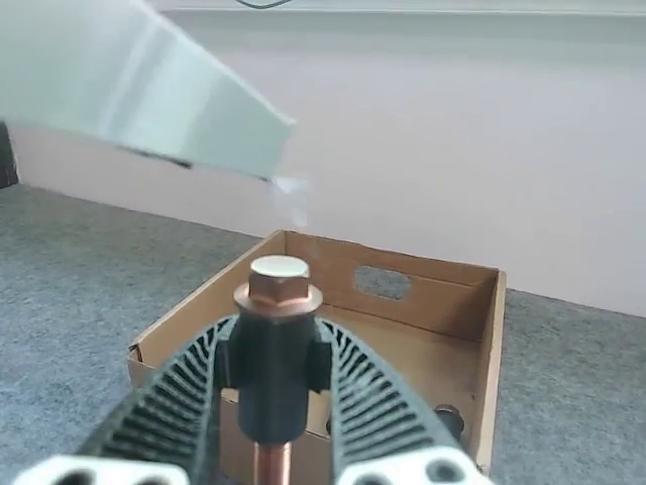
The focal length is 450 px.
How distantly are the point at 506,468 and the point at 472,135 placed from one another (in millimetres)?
270

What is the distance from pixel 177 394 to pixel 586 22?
387 millimetres

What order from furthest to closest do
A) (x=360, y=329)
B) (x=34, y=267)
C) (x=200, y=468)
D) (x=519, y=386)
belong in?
1. (x=34, y=267)
2. (x=360, y=329)
3. (x=519, y=386)
4. (x=200, y=468)

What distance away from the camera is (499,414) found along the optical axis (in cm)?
30.0

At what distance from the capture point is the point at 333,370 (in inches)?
3.94

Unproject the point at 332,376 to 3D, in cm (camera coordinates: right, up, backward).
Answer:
(0.1, -2.9, -9.8)

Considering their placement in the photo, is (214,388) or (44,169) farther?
(44,169)

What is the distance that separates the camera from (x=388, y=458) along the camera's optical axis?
0.250 ft

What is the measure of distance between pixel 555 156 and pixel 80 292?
0.437 meters

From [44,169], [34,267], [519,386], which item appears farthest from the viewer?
[44,169]

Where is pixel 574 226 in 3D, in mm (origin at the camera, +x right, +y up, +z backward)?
(217, 14, -405)

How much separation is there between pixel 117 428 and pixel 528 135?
39.3cm

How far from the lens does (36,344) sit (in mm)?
346

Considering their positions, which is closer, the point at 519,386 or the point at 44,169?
the point at 519,386

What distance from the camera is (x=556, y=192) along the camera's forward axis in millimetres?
400

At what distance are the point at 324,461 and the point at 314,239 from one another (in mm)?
216

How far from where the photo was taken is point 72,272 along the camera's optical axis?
451 mm

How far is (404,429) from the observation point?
8.3cm

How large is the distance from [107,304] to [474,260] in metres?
0.346

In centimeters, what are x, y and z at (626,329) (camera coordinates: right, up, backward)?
(25.6, -7.5, -39.5)

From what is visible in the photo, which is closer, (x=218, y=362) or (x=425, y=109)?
(x=218, y=362)

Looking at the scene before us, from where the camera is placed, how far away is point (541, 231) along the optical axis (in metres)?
0.419

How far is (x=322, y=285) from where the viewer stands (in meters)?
0.418
